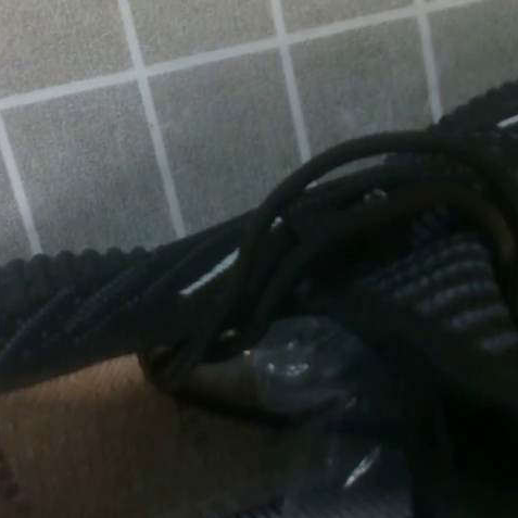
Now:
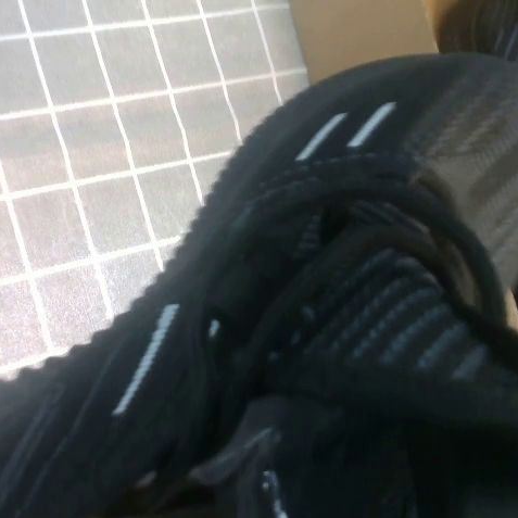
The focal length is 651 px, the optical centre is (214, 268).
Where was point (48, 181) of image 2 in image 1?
[83, 69]
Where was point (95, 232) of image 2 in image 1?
[186, 189]
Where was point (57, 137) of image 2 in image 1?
out of view
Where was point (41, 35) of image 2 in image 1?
out of view
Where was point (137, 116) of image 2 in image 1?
out of view
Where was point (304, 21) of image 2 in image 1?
out of view
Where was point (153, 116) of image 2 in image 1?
out of view
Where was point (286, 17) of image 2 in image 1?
out of view
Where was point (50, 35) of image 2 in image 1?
out of view
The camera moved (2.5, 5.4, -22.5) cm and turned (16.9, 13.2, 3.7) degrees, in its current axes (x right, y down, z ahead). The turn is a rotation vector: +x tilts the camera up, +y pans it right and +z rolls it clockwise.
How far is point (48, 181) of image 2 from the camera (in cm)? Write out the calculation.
Match in image 1: (83, 69)
Lens distortion: small
With the camera's turn undone = (83, 69) rotated by (-16.9, -13.2, -3.7) degrees = (-82, 274)
Shift in x = -82 - 48 = -130 px
Pixels from centre = -82 - 214 = -296 px
Depth = (focal length * move right - pixels from centre * move ahead) / shift = (651 * 2.5 - (-296) * (-22.5)) / (-130) = (1627.5 - 6660) / (-130) = -5032.5 / (-130) = 38.7 cm
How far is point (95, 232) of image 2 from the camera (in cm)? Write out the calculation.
Match in image 1: (186, 189)
Lens distortion: small
With the camera's turn undone = (186, 189) rotated by (-16.9, -13.2, -3.7) degrees = (31, 391)
Shift in y = 391 - 232 = 159 px
Pixels from centre = 391 - 268 = 123 px
Depth = (focal length * move down - pixels from centre * move ahead) / shift = (651 * 5.4 - 123 * (-22.5)) / 159 = (3515.4 - (-2767.5)) / 159 = 6282.9 / 159 = 39.5 cm
